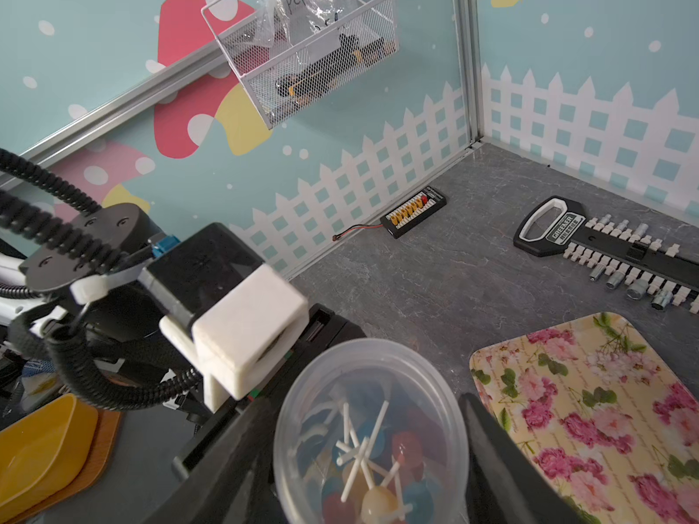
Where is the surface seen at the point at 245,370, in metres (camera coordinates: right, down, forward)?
(-0.030, 0.029, 0.088)

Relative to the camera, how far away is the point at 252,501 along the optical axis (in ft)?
0.28

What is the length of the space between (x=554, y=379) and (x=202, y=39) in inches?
28.32

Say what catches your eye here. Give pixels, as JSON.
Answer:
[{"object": "candies", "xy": [375, 453]}, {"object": "translucent lid", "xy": [370, 359]}]

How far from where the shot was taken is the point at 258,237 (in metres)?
0.72

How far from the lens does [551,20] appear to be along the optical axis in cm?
49.8

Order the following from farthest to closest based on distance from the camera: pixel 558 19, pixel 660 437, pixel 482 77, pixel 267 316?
pixel 482 77, pixel 558 19, pixel 660 437, pixel 267 316

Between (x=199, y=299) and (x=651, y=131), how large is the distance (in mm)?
687

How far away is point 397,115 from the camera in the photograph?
2.314 feet

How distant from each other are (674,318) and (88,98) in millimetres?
905

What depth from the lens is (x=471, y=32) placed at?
640mm

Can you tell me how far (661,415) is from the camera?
0.33 m

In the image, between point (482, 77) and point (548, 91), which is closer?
point (548, 91)

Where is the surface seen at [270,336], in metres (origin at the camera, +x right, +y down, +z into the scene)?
(-0.024, 0.021, 0.092)

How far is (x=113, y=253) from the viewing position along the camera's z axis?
0.12 metres

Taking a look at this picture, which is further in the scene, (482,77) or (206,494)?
(482,77)

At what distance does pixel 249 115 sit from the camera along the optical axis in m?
0.57

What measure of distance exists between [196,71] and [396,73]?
40.8cm
